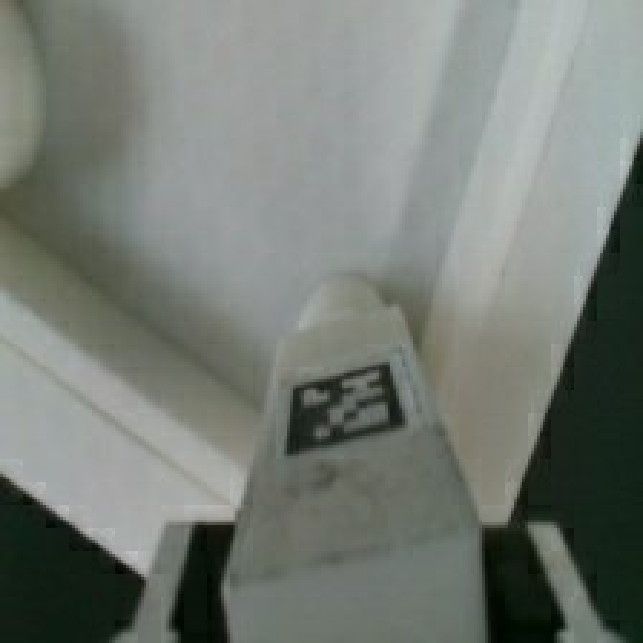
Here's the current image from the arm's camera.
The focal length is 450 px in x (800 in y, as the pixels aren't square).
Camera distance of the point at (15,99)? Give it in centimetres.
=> Roughly 12.6 cm.
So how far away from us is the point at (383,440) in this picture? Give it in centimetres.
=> That's 7.2 cm.
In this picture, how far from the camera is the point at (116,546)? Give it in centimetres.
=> Depth: 12.6 cm.
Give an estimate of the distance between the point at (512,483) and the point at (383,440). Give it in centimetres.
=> I'd say 6.5 cm.
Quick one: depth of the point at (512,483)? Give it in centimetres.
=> Looks like 12.1 cm.
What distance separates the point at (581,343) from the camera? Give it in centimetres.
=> Looks like 14.4 cm.
